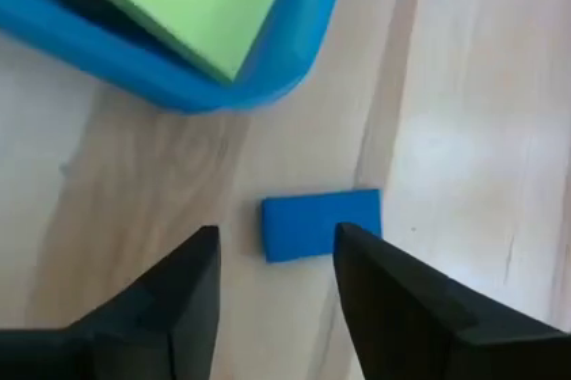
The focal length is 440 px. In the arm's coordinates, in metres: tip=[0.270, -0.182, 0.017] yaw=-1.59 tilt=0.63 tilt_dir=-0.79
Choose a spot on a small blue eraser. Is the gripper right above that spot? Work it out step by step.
Small blue eraser: pixel (320, 224)
Spot straight below the gripper: (231, 238)
Error right in the image ~ 0.028 m
Error up in the image ~ 0.004 m
Image right, in the arm's axes = (cos(yaw), sin(yaw)) = (cos(-1.59), sin(-1.59)) = (-0.019, -1.000)
Image up, in the arm's axes = (-sin(yaw), cos(yaw)) = (1.000, -0.019)
Move = error right * image right + error up * image up = 0.028 * (-0.019, -1.000) + 0.004 * (1.000, -0.019) = (0.003, -0.028) m
Target = tip + move = (0.270, -0.182) + (0.003, -0.028) = (0.273, -0.210) m
Distance to move = sqrt(0.003**2 + (-0.028)**2) = 0.028 m
Lined up (within 0.02 m)? 0.028 >= 0.02, so no
